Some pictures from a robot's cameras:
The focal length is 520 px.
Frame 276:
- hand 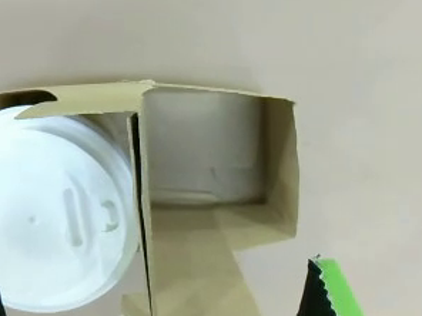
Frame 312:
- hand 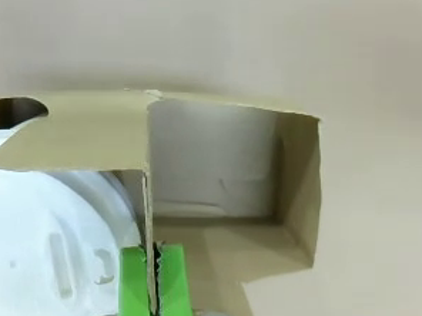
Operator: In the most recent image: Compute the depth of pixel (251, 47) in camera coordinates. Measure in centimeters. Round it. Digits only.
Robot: 45
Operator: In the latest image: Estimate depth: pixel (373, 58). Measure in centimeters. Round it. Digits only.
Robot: 48
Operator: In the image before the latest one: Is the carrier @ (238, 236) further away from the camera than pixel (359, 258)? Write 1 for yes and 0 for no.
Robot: 0
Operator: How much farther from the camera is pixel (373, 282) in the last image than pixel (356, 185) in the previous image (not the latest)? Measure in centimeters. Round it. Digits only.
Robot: 11
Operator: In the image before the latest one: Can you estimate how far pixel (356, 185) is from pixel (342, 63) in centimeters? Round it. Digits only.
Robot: 10
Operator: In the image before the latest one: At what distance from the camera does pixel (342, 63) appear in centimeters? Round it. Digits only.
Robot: 39
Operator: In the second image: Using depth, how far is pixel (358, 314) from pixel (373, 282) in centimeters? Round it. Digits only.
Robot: 4
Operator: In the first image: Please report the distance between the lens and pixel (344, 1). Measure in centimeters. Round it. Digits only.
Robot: 39
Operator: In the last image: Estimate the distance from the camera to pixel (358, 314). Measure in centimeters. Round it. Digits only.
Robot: 52
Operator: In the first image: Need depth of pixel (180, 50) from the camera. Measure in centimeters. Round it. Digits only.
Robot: 38
